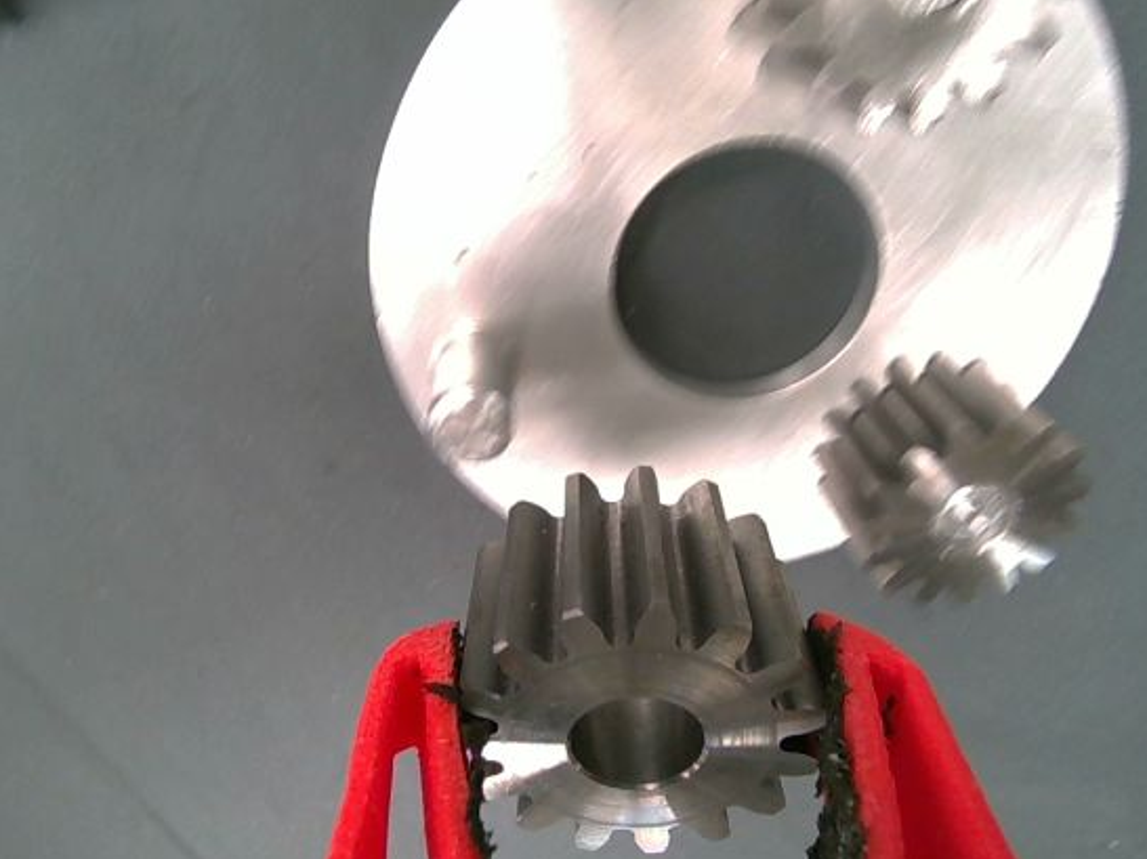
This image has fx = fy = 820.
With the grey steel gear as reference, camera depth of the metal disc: farther.
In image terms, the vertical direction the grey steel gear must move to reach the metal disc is up.
